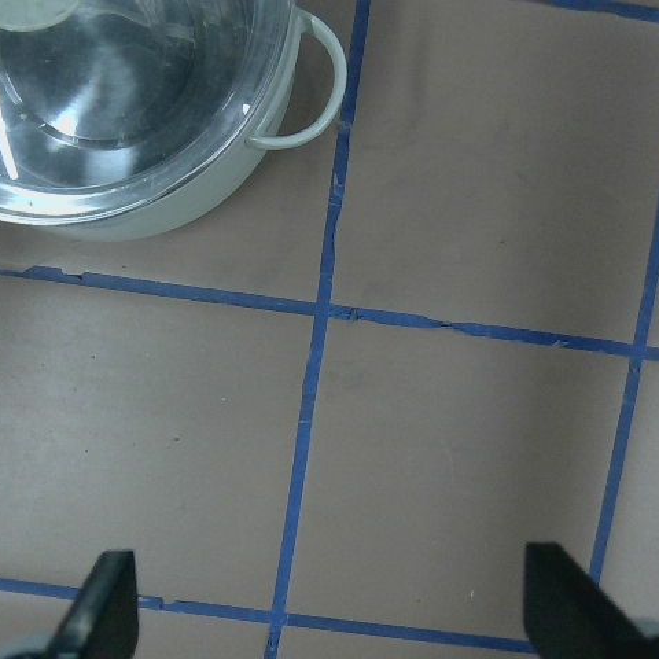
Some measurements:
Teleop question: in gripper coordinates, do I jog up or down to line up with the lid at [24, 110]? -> up
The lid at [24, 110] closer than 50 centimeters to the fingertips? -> yes
